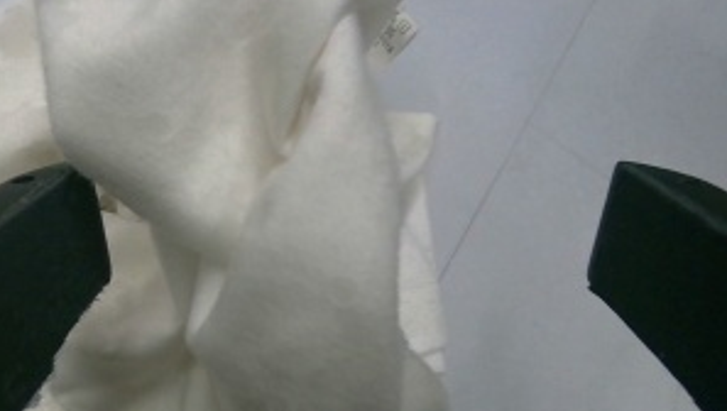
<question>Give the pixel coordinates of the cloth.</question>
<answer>x=280, y=245</answer>
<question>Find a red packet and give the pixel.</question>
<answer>Not visible.</answer>
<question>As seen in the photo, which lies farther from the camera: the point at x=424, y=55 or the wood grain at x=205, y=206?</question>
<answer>Not visible.</answer>
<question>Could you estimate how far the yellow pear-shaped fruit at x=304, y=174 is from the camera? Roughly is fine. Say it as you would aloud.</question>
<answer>Not in view.</answer>
